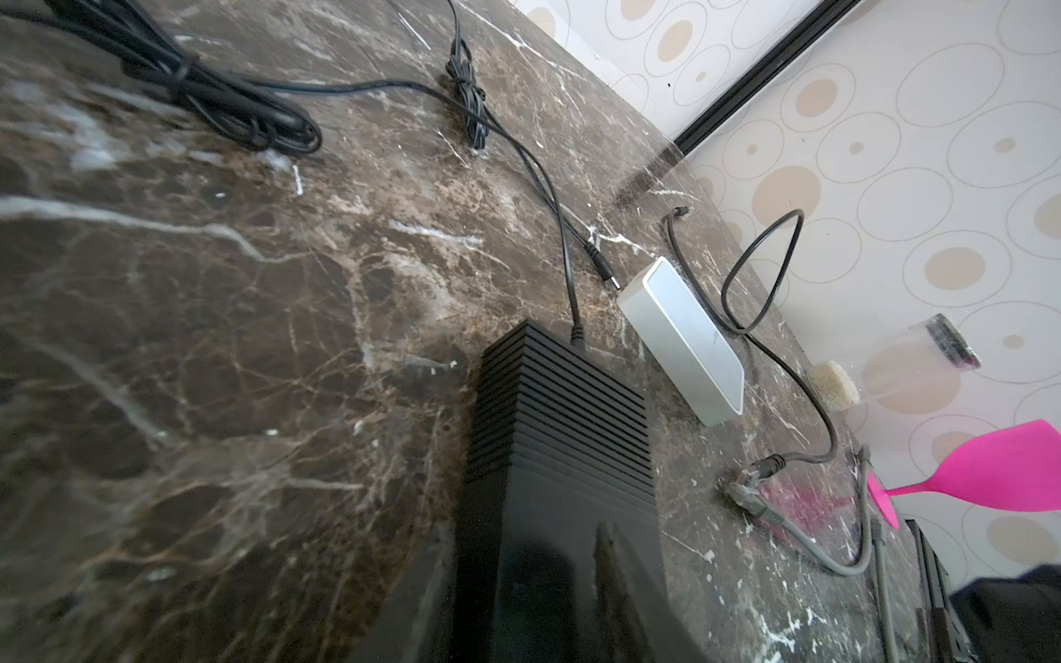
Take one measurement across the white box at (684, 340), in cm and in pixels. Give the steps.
Real size ≈ 10.3 cm
Endpoints: (637, 275), (738, 415)
Apparent size = sqrt((738 - 637)^2 + (415 - 275)^2) = 173 px
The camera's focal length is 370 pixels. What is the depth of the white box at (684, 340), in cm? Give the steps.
Distance from the camera = focal length * real size / apparent size = 370 * 10.3 / 173 = 22.0 cm
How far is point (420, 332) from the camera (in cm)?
13.3
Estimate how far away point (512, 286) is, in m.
0.181
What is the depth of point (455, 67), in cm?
22.2
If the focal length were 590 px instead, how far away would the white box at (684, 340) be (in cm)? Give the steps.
Distance from the camera = focal length * real size / apparent size = 590 * 10.3 / 173 = 35.1 cm
